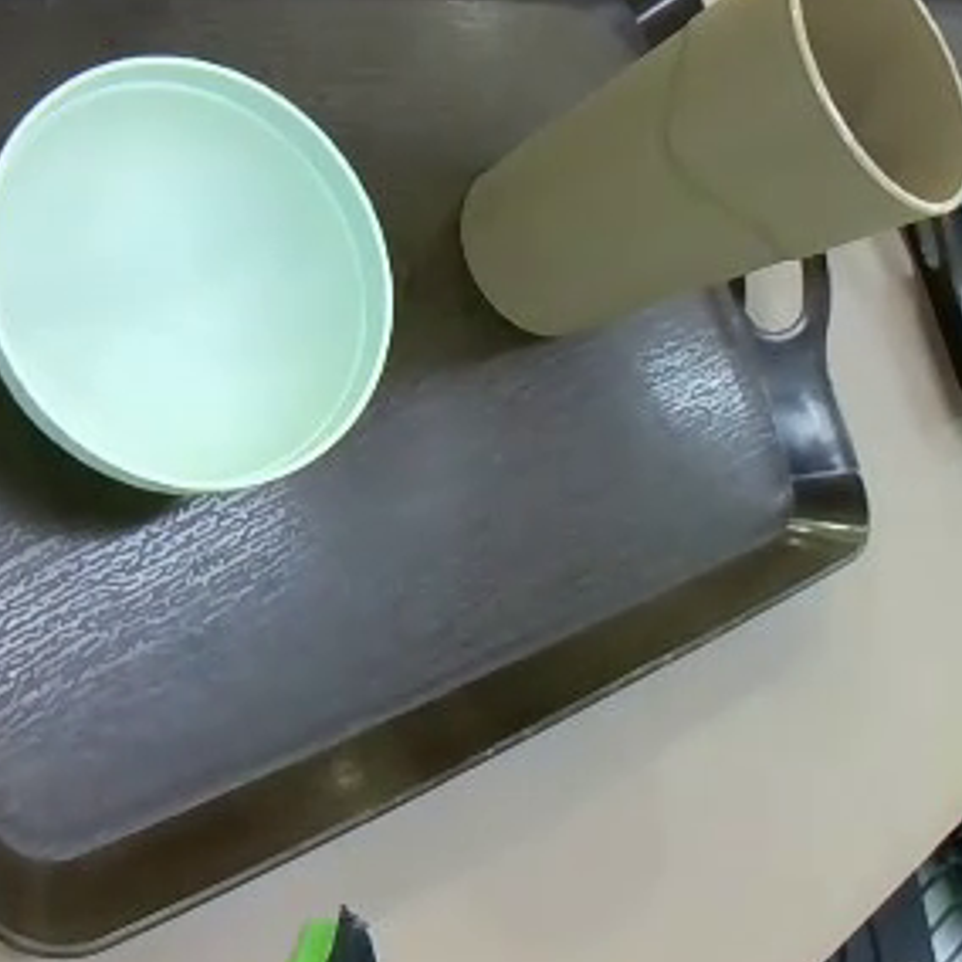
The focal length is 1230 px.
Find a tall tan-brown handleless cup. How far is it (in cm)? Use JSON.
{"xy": [794, 123], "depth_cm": 32.9}
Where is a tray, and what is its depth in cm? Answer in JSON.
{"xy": [140, 696], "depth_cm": 31.4}
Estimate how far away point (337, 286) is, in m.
0.352
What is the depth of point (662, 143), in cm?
36.4
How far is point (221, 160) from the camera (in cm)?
33.9
